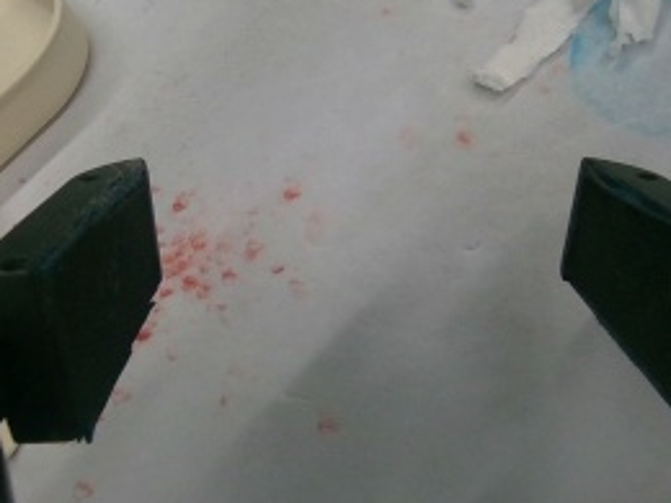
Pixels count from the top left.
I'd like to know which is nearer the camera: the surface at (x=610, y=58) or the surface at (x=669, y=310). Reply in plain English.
The surface at (x=669, y=310), I think.
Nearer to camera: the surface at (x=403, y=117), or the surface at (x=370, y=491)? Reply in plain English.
The surface at (x=370, y=491) is closest.
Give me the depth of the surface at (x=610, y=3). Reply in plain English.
The depth is 14.2cm.
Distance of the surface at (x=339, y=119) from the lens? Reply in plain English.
Estimated at 15.1cm.
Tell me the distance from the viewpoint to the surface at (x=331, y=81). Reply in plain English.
15.8cm.
